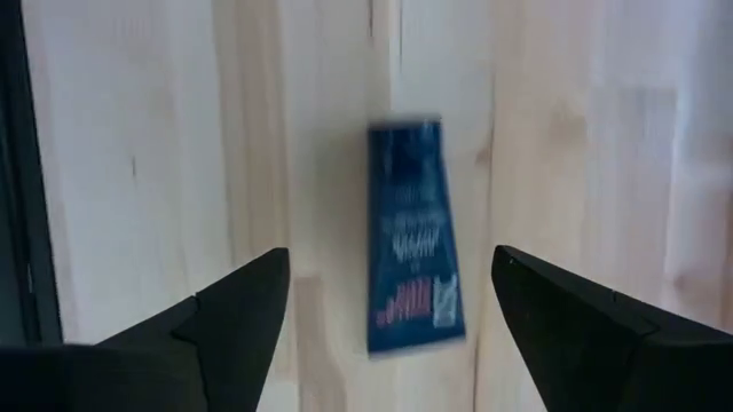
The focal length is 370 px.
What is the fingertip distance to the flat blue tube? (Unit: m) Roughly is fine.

0.03 metres

